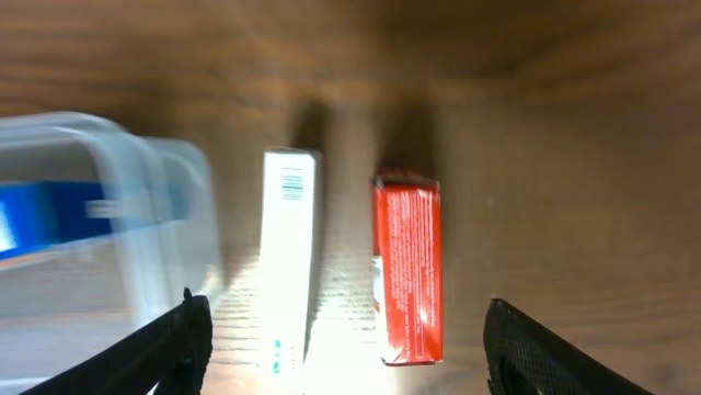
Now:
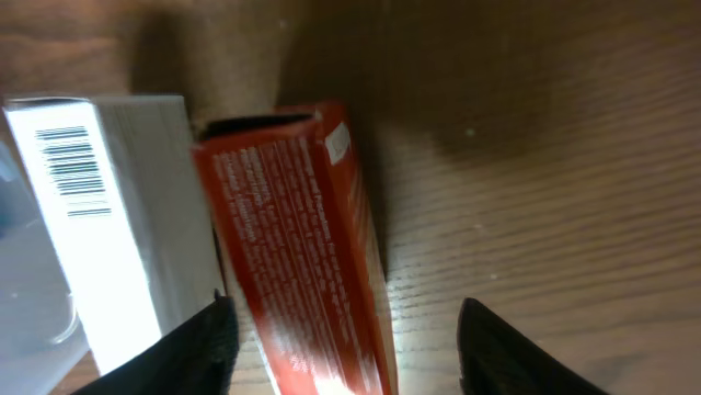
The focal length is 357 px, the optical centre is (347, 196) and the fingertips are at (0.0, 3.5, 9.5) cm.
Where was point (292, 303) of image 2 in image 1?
[406, 270]
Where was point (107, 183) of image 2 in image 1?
[305, 198]
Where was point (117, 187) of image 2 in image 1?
[310, 200]
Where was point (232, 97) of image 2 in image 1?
[352, 156]
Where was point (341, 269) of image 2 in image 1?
[433, 256]
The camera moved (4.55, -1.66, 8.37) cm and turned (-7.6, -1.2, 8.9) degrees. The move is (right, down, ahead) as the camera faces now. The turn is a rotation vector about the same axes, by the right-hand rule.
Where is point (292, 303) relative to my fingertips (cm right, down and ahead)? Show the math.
Same point in image 1: (406, 270)
Lens distortion: small
Without the rotation = (406, 270) rotated by (7.6, 1.2, -8.9) degrees = (420, 212)
Shift in x = 420 - 292 = 128 px
Pixels from centre = 420 - 347 = 73 px
Depth = (focal length * move right - pixels from centre * move ahead) / shift = (357 * 4.55 - 73 * 8.37) / 128 = (1624.35 - 611.01) / 128 = 1013.34 / 128 = 7.9 cm
Right of the camera = (x - centre x) * depth / focal length = (292 - 347) * 7.9 / 357 = -1.2 cm
Down from the camera = (y - centre y) * depth / focal length = (303 - 196) * 7.9 / 357 = 2.4 cm
Offset = (right, down, depth) - fingertips = (-1.2, 2.4, 7.9) - (0.0, 3.5, 9.5) = (-1.2, -1.1, -1.6) cm
Between the fingers? maybe
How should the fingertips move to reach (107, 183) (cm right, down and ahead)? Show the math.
Same point in image 1: (305, 198)
Lens distortion: small
Without the rotation = (305, 198) rotated by (7.6, 1.2, -8.9) degrees = (309, 157)
Shift in x = 309 - 107 = 202 px
Pixels from centre = 309 - 347 = -38 px
Depth = (focal length * move right - pixels from centre * move ahead) / shift = (357 * 4.55 - (-38) * 8.37) / 202 = (1624.35 - (-318.06)) / 202 = 1942.41 / 202 = 9.6 cm
Right of the camera = (x - centre x) * depth / focal length = (107 - 347) * 9.6 / 357 = -6.5 cm
Down from the camera = (y - centre y) * depth / focal length = (183 - 196) * 9.6 / 357 = -0.3 cm
Offset = (right, down, depth) - fingertips = (-6.5, -0.3, 9.6) - (0.0, 3.5, 9.5) = (-6.5, -3.8, 0.1) cm
Between the fingers? no
